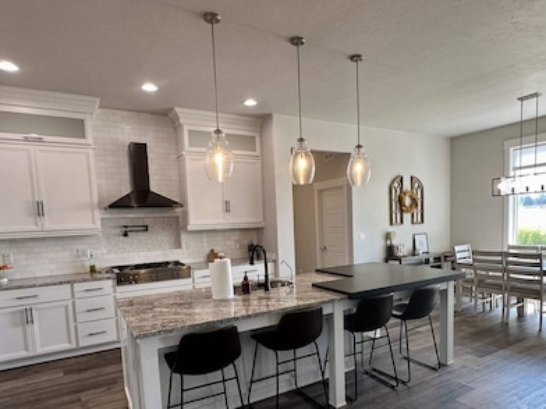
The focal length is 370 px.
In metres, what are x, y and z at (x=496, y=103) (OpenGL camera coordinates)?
(2.99, 1.30, -5.01)

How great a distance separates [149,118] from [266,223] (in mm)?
2047

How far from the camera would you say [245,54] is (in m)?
3.37

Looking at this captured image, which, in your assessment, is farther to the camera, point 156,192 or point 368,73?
point 156,192

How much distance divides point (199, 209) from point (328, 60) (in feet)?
7.91

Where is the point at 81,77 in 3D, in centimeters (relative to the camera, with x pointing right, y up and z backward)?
(-182, 118, -381)

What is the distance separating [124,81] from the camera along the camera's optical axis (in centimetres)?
392

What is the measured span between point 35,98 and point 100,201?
1.24 metres

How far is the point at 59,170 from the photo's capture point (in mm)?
4236

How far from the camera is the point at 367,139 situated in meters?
6.04

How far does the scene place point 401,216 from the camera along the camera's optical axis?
637 cm

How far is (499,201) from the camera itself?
619 cm

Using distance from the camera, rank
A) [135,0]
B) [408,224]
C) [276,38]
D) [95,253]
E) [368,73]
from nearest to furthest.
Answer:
1. [135,0]
2. [276,38]
3. [368,73]
4. [95,253]
5. [408,224]

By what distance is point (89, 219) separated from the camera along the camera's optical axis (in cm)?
434

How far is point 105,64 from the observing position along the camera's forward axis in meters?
3.53

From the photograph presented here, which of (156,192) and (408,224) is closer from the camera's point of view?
(156,192)

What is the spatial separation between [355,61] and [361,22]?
674 mm

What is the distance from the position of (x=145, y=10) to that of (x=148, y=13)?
34mm

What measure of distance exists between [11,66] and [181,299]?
2650mm

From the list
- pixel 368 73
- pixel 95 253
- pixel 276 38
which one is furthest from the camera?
pixel 95 253

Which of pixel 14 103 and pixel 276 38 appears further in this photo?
pixel 14 103

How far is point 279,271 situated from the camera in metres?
5.08

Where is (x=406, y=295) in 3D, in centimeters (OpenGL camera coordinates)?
(124, -86, -327)
